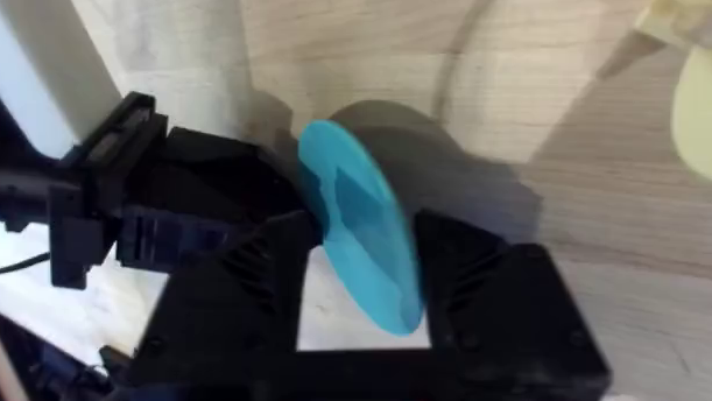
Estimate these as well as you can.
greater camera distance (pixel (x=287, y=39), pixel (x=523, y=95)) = pixel (x=287, y=39)
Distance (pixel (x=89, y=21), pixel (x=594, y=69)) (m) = 0.341
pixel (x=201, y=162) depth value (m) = 0.233
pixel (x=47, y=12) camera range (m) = 0.178
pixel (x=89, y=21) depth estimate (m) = 0.318
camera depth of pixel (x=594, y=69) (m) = 0.162
